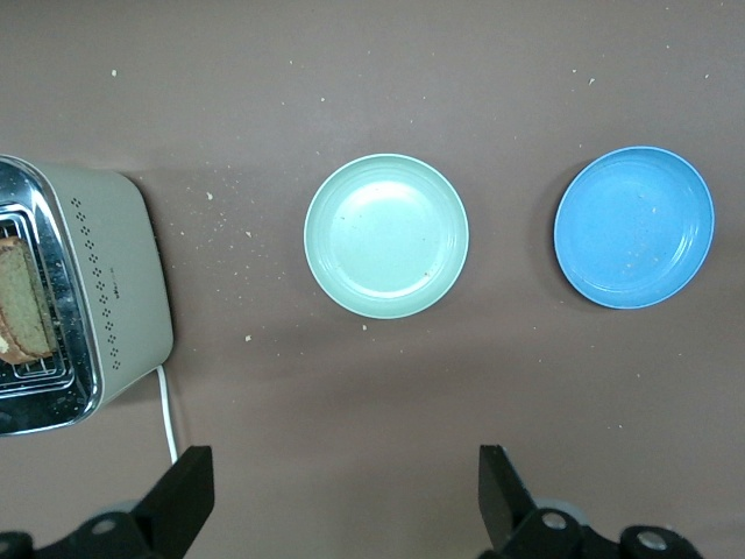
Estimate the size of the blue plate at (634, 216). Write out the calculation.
Real span ≈ 19.7 cm
Edge pixels: (575, 286), (693, 169)
Span in the image = sqrt((693 - 575)^2 + (286 - 169)^2) = 166 px
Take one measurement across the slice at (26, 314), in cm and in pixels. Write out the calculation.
Real span ≈ 9.9 cm
Edge pixels: (26, 245), (26, 362)
Span in the image = 362 - 245 = 117 px
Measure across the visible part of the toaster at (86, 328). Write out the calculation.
Real span ≈ 24.4 cm
Edge pixels: (86, 169), (86, 417)
Span in the image = 417 - 169 = 248 px
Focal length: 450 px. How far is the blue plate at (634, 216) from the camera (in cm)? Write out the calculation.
Distance from the camera = focal length * real span / span in the image = 450 * 19.7 / 166 = 53.4 cm
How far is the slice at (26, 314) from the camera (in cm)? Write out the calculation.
Distance from the camera = focal length * real span / span in the image = 450 * 9.9 / 117 = 38.1 cm
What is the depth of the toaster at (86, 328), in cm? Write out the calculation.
Distance from the camera = focal length * real span / span in the image = 450 * 24.4 / 248 = 44.3 cm
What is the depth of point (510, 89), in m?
0.54
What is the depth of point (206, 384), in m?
0.59
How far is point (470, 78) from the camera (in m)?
0.54
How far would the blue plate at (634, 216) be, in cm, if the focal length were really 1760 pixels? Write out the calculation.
Distance from the camera = focal length * real span / span in the image = 1760 * 19.7 / 166 = 208.9 cm
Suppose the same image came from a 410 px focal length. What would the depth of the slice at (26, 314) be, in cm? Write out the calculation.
Distance from the camera = focal length * real span / span in the image = 410 * 9.9 / 117 = 34.7 cm
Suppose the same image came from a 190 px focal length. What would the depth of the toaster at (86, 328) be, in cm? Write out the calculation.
Distance from the camera = focal length * real span / span in the image = 190 * 24.4 / 248 = 18.7 cm
